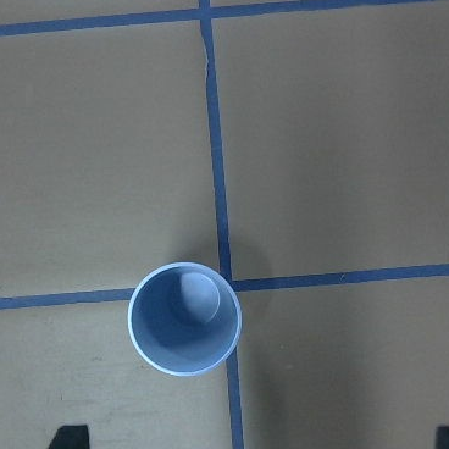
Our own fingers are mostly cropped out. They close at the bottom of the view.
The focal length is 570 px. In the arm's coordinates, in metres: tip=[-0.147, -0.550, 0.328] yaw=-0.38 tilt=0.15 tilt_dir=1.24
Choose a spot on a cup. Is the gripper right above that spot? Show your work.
Cup: pixel (184, 308)
Where the gripper would land: (237, 329)
Error right in the image ≈ -0.044 m
Error up in the image ≈ 0.007 m
Image right, in the arm's axes = (cos(yaw), sin(yaw)) = (cos(-0.38), sin(-0.38)) = (0.929, -0.371)
Image up, in the arm's axes = (-sin(yaw), cos(yaw)) = (0.371, 0.929)
Move = error right × image right + error up × image up = -0.044 × (0.929, -0.371) + 0.007 × (0.371, 0.929) = (-0.038, 0.023) m
Goal = tip + move = (-0.147, -0.550) + (-0.038, 0.023) = (-0.185, -0.527) m
Length of the move = √((-0.038)² + 0.023²) = 0.044 m
Lined up (within 0.02 m)? 0.044 ≥ 0.02, so no
